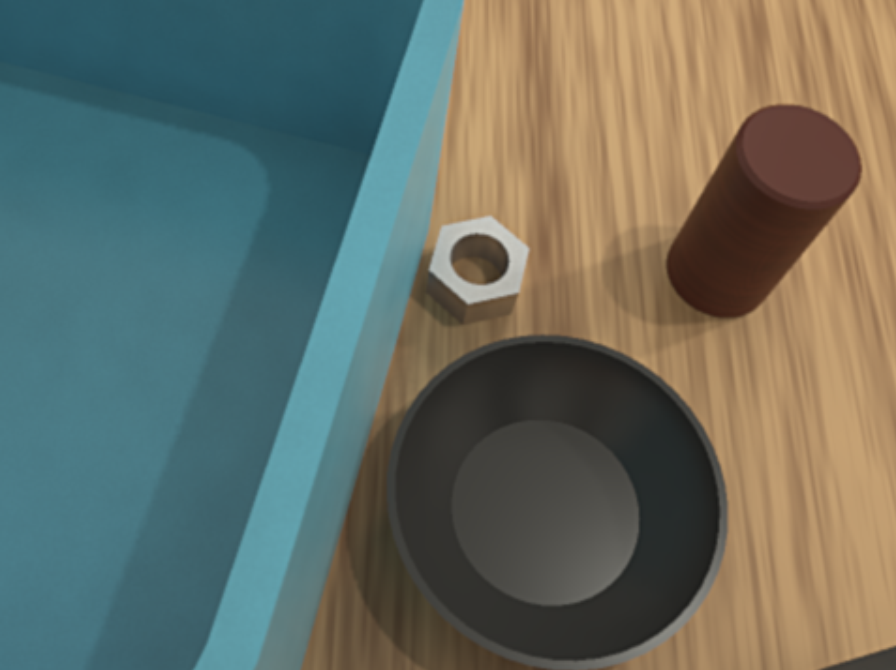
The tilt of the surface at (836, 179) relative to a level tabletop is 0°.
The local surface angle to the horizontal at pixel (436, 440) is 45°.
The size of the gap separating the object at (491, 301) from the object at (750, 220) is 44 mm.
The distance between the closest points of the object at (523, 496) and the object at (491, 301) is 19 mm.
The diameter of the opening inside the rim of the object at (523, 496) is 80 mm.
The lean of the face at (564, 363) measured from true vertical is 38°.
